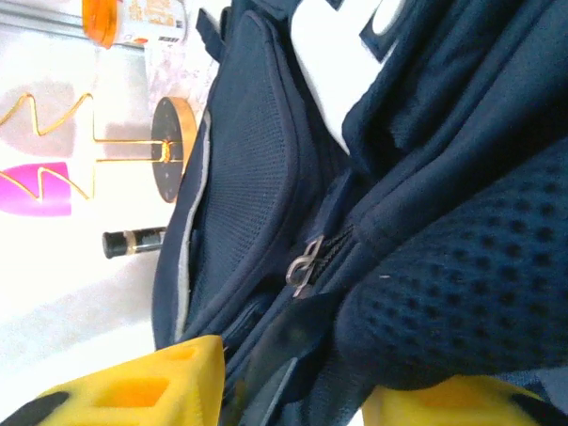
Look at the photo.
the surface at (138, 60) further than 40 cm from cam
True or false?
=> True
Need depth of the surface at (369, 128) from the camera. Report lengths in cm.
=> ~9.8 cm
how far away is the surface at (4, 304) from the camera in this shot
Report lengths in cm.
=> ~59.5 cm
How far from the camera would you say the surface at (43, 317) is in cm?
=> ~62.5 cm
